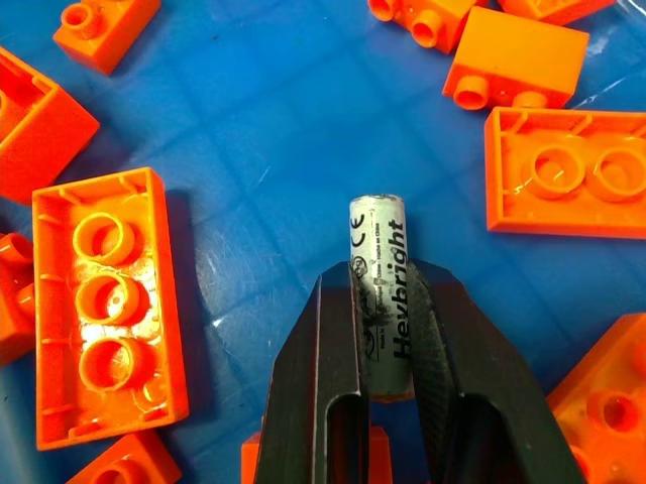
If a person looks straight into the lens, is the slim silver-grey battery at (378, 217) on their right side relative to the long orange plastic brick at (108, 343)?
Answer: no
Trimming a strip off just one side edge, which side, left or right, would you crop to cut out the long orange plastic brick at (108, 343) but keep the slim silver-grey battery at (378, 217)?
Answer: left
